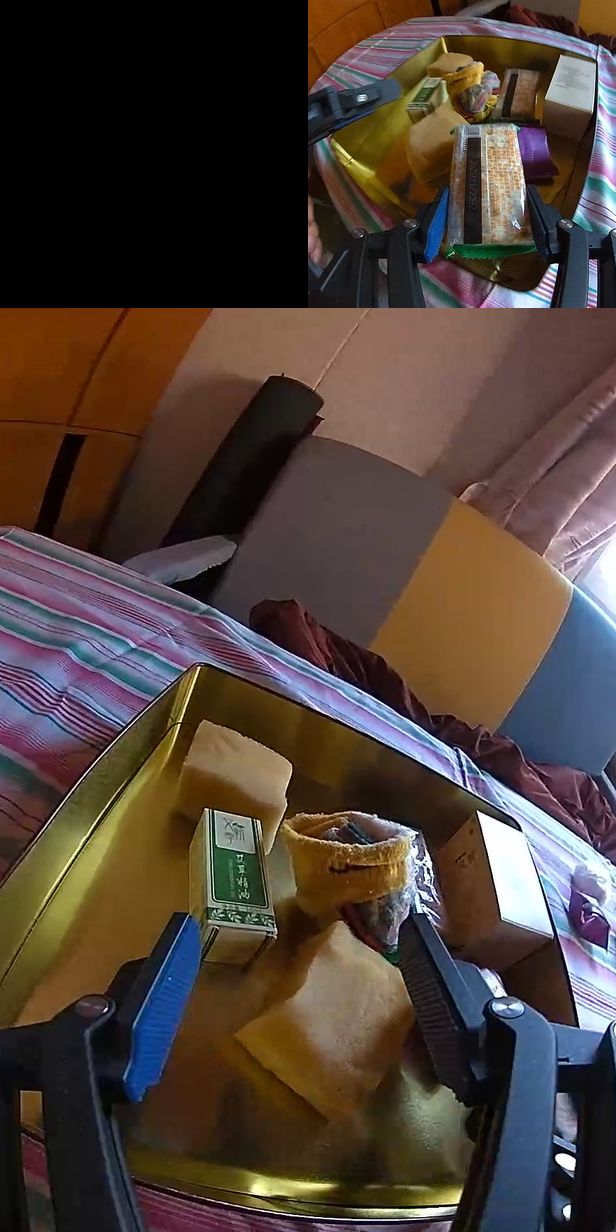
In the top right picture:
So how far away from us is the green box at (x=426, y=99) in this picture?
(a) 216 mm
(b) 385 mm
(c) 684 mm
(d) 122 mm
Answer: (a) 216 mm
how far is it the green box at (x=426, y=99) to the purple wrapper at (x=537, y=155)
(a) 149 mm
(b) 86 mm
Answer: (a) 149 mm
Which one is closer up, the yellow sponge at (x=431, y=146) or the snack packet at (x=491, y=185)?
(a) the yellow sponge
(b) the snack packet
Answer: (b) the snack packet
